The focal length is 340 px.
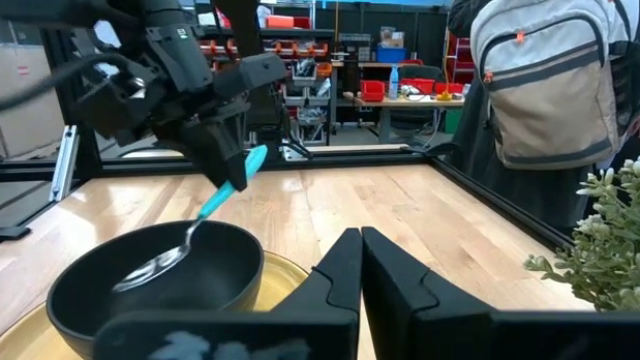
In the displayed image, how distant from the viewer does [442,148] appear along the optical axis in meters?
0.770

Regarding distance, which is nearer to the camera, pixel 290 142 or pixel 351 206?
pixel 351 206

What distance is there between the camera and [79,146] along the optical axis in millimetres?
638

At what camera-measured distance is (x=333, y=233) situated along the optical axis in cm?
47.7

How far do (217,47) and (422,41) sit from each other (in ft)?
8.911

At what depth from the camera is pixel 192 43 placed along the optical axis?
0.281m

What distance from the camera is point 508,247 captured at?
0.444 meters

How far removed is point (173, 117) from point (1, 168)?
624mm

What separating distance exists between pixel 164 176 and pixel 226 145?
0.451 m

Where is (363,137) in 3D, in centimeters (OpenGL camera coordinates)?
(46.5, 45.5, -356.3)

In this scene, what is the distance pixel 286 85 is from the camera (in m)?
2.242

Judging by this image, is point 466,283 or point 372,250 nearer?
point 372,250

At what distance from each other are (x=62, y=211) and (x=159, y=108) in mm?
395

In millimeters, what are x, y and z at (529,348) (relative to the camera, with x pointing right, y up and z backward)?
(22, -18, -35)

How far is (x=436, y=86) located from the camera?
2543 millimetres

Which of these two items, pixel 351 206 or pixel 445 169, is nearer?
pixel 351 206

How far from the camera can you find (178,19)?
10.76 inches

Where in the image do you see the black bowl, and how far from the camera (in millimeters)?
(158, 280), 315 millimeters
